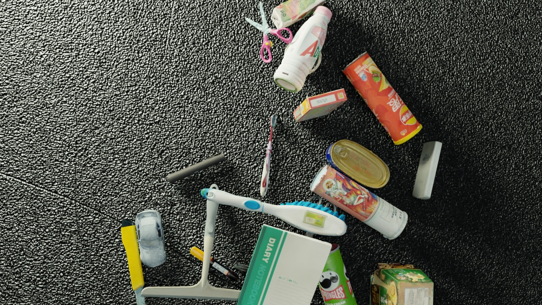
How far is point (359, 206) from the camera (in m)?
0.833
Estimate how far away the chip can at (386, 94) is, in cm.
88.7
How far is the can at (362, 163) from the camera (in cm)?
88.2
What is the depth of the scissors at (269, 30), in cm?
86.4
